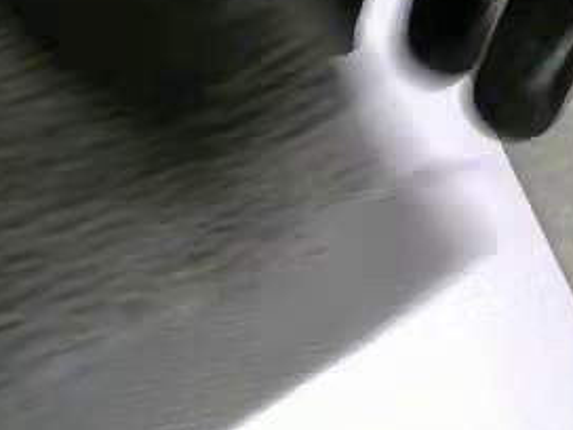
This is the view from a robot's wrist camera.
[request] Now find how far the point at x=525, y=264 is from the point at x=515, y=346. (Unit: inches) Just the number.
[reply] 2.9
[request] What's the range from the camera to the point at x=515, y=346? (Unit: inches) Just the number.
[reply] 16.2
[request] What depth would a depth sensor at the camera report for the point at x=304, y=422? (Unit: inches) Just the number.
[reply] 9.9
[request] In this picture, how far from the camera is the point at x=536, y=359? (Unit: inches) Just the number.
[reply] 17.0
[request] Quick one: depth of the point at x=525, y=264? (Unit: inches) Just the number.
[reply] 18.6
